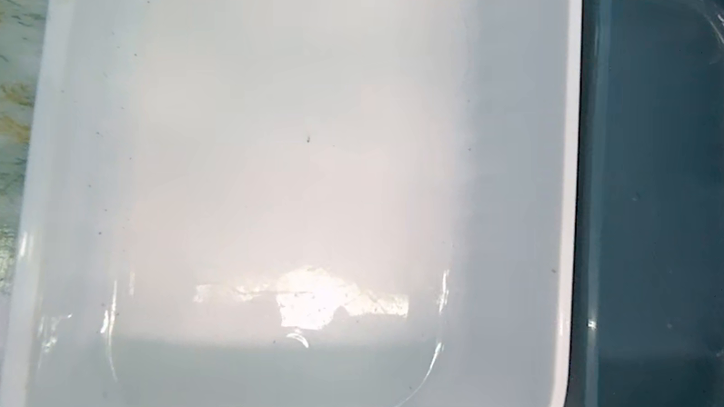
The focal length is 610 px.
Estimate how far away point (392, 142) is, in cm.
25.5
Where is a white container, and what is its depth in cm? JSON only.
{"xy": [284, 361], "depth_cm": 23.1}
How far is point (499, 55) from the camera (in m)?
0.25
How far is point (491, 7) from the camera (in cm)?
26.0
